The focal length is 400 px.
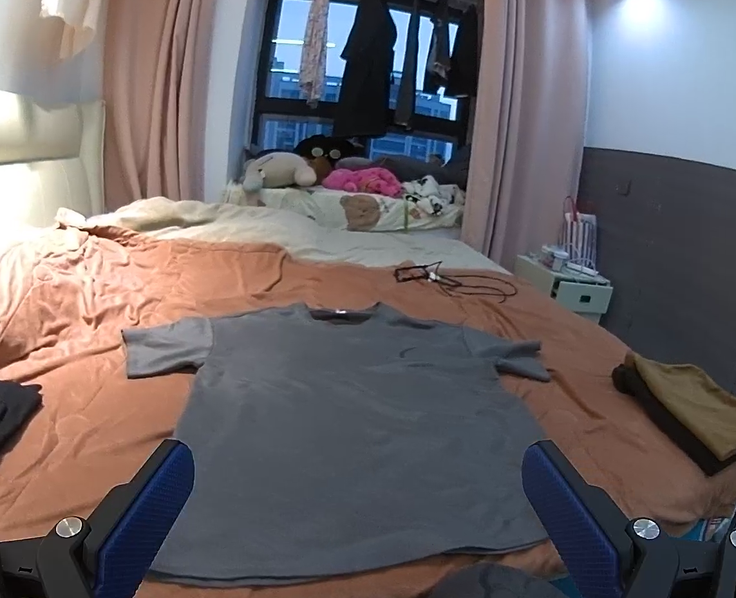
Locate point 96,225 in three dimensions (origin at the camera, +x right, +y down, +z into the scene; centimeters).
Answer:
(-80.5, -23.4, 97.4)

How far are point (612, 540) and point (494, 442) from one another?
0.48 m

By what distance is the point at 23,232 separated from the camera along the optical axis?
0.77 m

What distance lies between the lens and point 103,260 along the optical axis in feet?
2.98

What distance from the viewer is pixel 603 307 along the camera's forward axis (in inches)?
70.77

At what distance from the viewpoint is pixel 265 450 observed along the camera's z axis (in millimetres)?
446

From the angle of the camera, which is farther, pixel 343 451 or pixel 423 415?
pixel 423 415

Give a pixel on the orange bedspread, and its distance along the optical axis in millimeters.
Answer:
(62, 434), 393 millimeters

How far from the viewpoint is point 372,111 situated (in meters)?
2.13

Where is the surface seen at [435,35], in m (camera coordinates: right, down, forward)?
(0.417, -1.596, 1.996)

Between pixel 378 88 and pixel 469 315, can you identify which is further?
pixel 378 88

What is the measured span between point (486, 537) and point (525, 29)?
2189 mm

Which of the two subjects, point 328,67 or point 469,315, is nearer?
point 469,315

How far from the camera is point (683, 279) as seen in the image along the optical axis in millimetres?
1342

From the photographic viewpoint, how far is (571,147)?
188.8 cm

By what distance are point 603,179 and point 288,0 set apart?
2364 millimetres

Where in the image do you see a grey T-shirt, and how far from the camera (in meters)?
[346,427], 0.515 meters

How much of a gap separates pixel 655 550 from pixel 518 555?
1.152ft

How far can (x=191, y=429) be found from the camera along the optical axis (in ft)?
1.50
